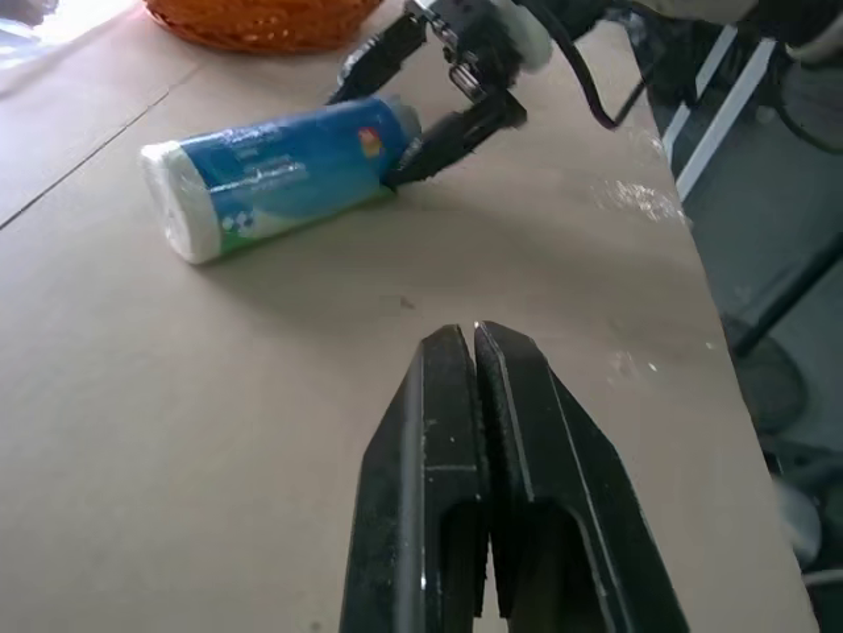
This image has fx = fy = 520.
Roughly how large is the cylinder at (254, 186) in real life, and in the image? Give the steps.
Physical size: about 12.9 cm
Edge pixels: (156, 208), (401, 155)
Size in the image = sqrt((401 - 156)^2 + (208 - 155)^2) = 251 px
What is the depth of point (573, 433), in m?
0.066
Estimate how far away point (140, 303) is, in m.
0.239
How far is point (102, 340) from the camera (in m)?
0.221
